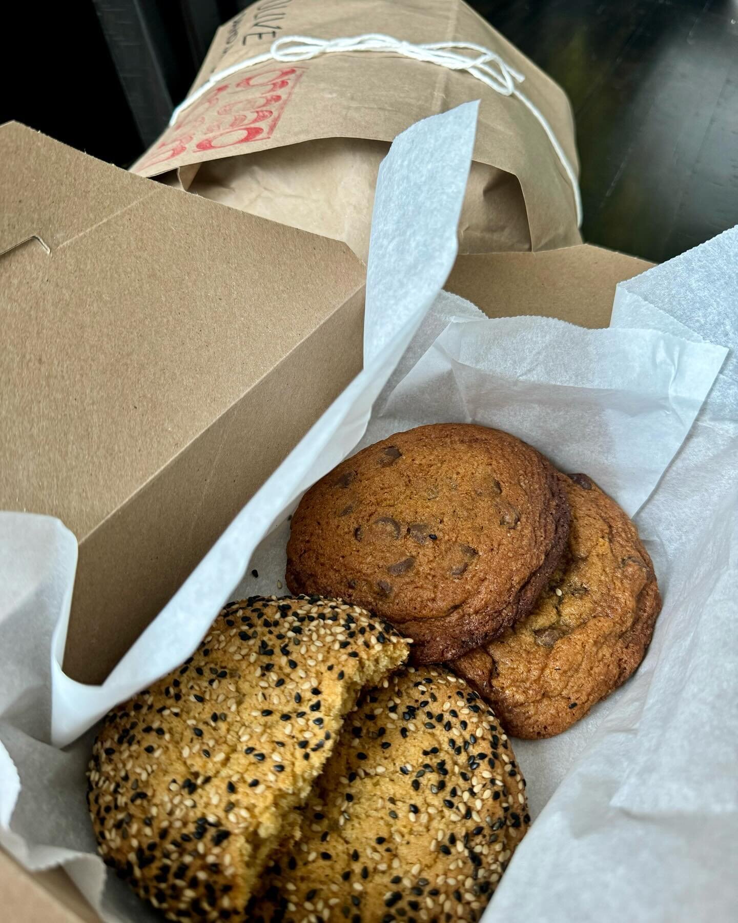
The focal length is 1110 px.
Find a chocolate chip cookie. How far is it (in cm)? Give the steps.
Position in the image: (435, 535)
Endpoints: (289, 551), (568, 521)
Size in pixels = √((568 − 289)² + (551 − 521)²) = 281 px
Real size ≈ 8.7 cm
Depth = focal length × real size ÷ size in pixels = 1110 × 8.7 ÷ 281 = 34.4 cm
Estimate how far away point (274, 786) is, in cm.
28.8
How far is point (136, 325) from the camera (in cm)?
32.3
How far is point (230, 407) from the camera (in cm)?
32.7
